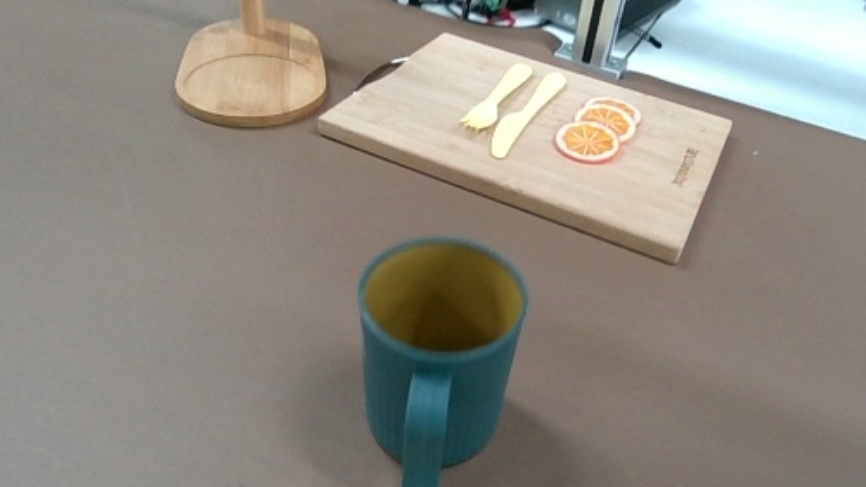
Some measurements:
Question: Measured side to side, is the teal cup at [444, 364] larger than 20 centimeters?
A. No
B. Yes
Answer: A

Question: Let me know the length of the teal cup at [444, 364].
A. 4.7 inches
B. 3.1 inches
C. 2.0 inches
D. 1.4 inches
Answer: A

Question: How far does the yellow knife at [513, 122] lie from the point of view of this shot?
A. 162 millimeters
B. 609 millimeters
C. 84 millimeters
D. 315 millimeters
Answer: B

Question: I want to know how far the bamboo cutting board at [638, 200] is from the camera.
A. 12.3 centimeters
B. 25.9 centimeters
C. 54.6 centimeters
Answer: C

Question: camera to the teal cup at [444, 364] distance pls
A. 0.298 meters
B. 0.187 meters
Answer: A

